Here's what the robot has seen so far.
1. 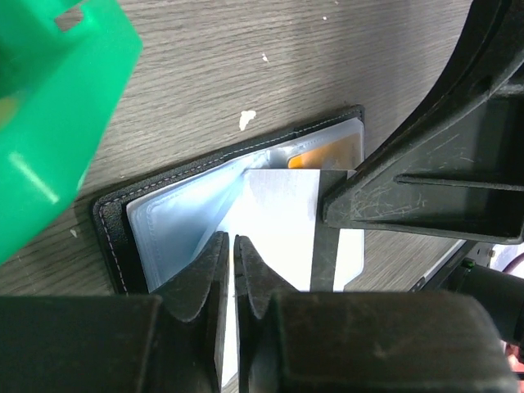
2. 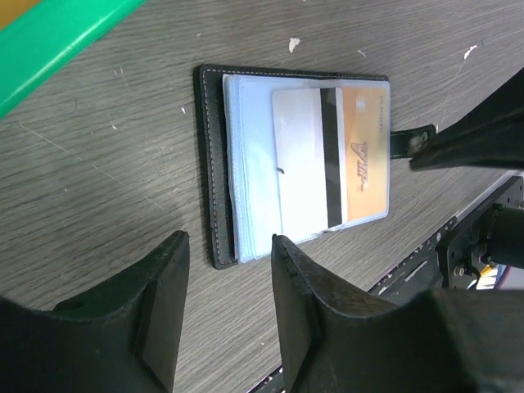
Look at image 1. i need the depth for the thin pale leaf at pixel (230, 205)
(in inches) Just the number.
6.0
